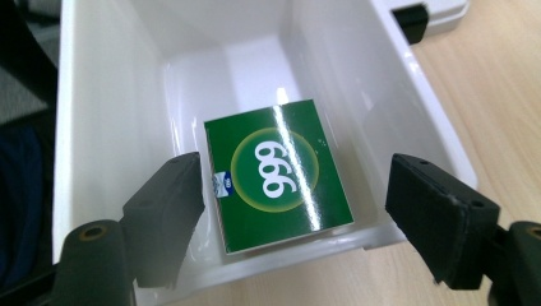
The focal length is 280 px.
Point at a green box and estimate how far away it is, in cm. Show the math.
Location: (281, 196)
Edge pixels: (258, 110), (290, 239)
Span in the image = √((290 - 258)² + (239 - 110)²) = 133 px
True span ≈ 8.6 cm
Distance = focal length × true span / span in the image = 280 × 8.6 / 133 = 18.1 cm
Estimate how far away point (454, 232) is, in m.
0.07
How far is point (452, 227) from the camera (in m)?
0.07
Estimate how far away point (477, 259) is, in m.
0.07
